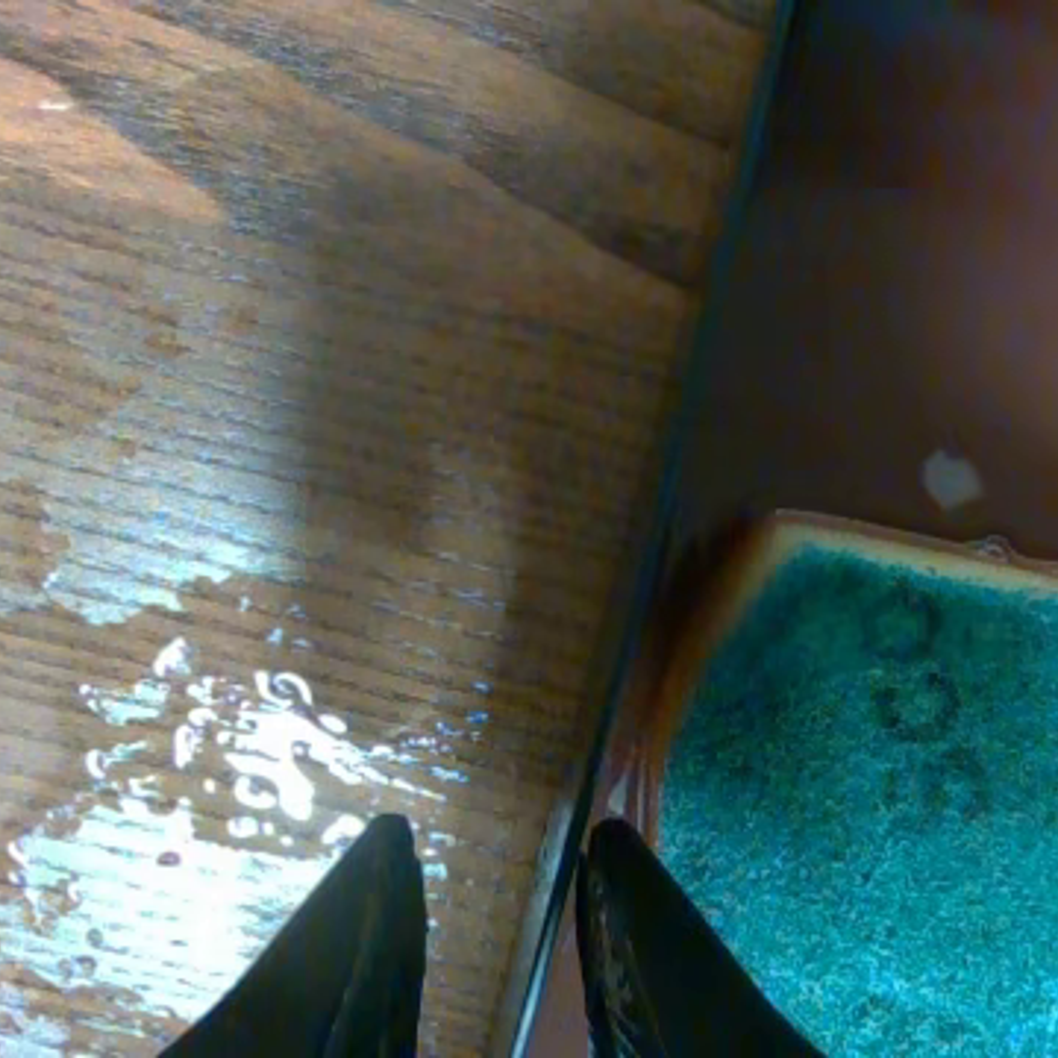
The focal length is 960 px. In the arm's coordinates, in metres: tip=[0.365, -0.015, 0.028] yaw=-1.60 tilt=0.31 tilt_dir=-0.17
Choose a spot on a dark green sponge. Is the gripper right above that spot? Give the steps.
Dark green sponge: at (980, 762)
Spot straight below the gripper: (482, 727)
Error right in the image: about 0.051 m
Error up in the image: about 0.009 m (measured parallel to the ground, though from here the point appears below the landing spot)
Image right, in the arm's axes = (cos(yaw), sin(yaw)) = (cos(-1.60), sin(-1.60)) = (-0.029, -1.000)
Image up, in the arm's axes = (-sin(yaw), cos(yaw)) = (1.000, -0.029)
Move = error right * image right + error up * image up = 0.051 * (-0.029, -1.000) + 0.009 * (1.000, -0.029) = (0.008, -0.051) m
Goal = tip + move = (0.365, -0.015) + (0.008, -0.051) = (0.373, -0.066) m
Distance to move = sqrt(0.008^2 + (-0.051)^2) = 0.052 m
Lined up (within 0.02 m)? 0.052 >= 0.02, so no
